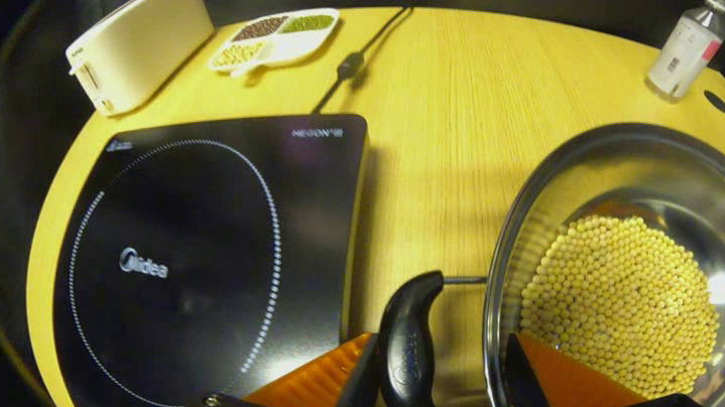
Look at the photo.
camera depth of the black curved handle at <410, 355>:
0.102m
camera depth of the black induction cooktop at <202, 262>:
0.161m
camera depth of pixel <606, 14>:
0.300m
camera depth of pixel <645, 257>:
0.153m
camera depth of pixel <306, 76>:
0.312m
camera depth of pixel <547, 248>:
0.170m
